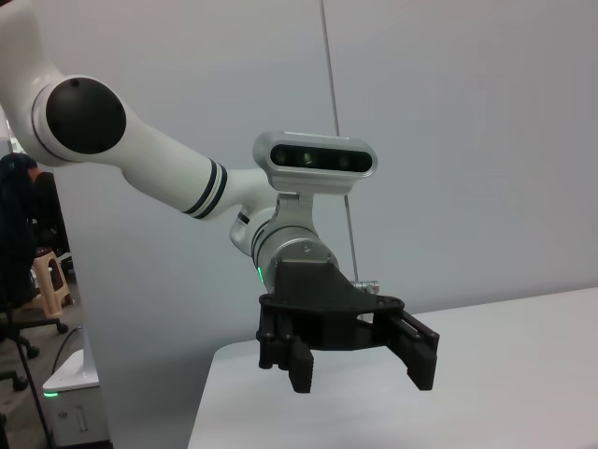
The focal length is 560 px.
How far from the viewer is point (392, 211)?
2.852 ft

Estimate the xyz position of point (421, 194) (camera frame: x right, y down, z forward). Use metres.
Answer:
(0.179, -0.048, 0.868)

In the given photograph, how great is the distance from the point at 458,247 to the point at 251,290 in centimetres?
32.8

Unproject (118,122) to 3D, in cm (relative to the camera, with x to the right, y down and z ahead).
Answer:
(-14.8, -8.2, 45.1)

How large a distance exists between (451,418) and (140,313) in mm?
493

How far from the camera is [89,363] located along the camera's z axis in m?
2.330

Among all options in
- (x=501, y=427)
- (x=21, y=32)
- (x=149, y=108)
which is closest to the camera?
(x=21, y=32)

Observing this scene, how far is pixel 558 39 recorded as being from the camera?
835 mm

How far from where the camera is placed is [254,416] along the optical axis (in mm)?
638

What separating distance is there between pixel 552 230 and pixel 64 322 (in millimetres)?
4354

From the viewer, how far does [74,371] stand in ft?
7.700

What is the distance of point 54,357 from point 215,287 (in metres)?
3.312

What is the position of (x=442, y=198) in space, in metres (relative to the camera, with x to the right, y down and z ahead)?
(0.211, -0.041, 0.872)

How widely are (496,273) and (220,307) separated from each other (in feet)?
1.427

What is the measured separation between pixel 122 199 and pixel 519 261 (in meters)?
0.614

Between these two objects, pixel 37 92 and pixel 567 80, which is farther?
pixel 567 80

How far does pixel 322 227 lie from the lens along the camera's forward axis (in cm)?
86.7

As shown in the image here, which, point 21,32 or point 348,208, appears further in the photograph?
point 348,208

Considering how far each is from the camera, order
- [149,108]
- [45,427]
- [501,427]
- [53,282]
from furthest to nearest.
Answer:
[53,282] → [45,427] → [149,108] → [501,427]

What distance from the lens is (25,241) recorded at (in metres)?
3.650

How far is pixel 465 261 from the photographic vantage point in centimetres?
89.0

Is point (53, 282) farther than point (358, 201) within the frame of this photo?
Yes

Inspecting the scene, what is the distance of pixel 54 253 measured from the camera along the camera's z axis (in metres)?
5.577
